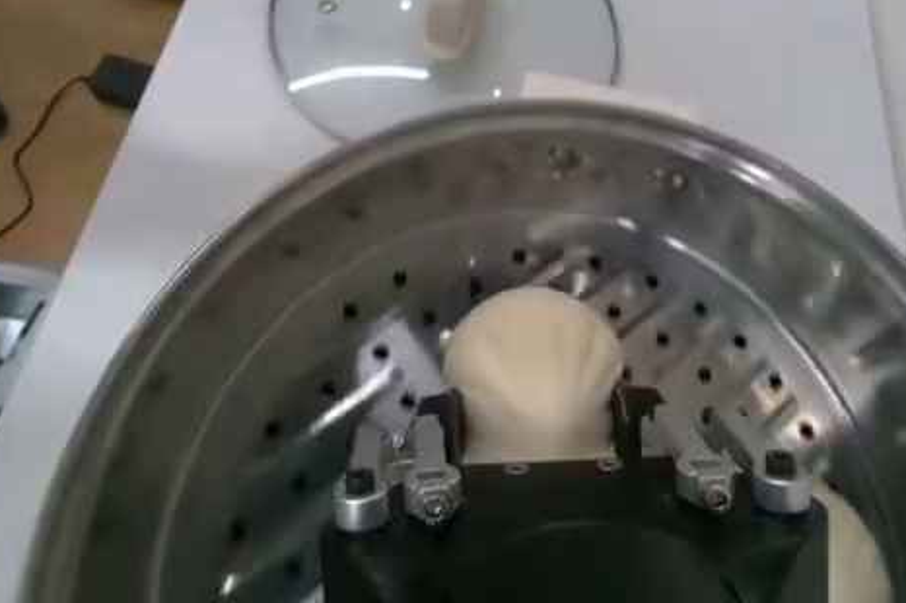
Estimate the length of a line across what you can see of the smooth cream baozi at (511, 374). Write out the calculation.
True size: about 6.7 cm
Edges: (446, 377), (623, 369)
Size in the image = sqrt((623 - 446)^2 + (377 - 369)^2) = 177 px
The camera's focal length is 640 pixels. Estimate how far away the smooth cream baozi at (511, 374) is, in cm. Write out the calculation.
Distance from the camera = focal length * true size / size in the image = 640 * 6.7 / 177 = 24.2 cm
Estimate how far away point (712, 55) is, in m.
0.572
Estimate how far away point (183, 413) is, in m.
0.213
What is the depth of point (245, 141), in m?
0.466
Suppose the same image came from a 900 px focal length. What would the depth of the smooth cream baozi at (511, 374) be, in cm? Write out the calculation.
Distance from the camera = focal length * true size / size in the image = 900 * 6.7 / 177 = 34.1 cm
